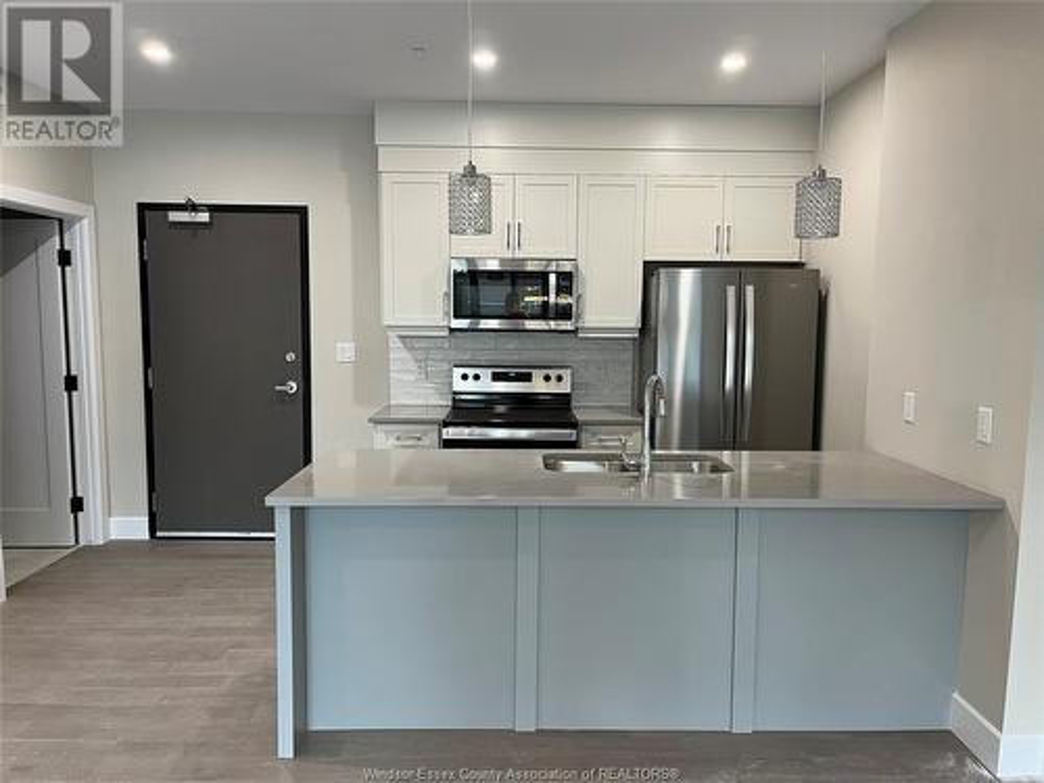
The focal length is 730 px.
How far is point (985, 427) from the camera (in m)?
2.42
